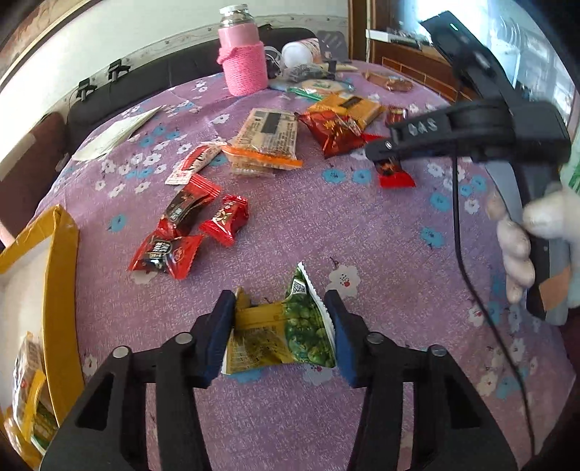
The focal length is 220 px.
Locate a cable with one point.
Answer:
[456, 235]

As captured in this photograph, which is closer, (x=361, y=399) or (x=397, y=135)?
(x=361, y=399)

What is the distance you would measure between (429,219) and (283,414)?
0.591 ft

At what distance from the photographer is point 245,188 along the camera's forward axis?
0.196 meters

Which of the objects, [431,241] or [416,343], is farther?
[431,241]

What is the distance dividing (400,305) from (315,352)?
0.070 metres

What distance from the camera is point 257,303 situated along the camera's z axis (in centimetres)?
13.4

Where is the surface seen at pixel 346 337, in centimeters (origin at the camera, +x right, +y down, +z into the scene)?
(2.5, 3.8, 7.6)

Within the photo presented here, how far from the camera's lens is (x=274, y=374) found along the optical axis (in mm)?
108

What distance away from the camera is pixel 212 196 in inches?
6.76

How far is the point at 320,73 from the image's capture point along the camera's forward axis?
355 millimetres

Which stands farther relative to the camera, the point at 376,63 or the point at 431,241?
the point at 376,63

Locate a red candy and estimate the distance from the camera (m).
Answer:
(393, 174), 0.178 m

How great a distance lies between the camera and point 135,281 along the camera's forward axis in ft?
0.485

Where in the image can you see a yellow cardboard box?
[60, 275]

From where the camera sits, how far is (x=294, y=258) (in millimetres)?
151

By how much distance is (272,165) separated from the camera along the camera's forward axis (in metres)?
0.188

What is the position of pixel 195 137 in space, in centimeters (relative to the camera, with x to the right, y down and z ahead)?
(-11.0, -13.2, 25.9)

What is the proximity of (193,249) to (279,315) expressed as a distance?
8.0 cm

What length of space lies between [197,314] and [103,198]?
8.57 inches
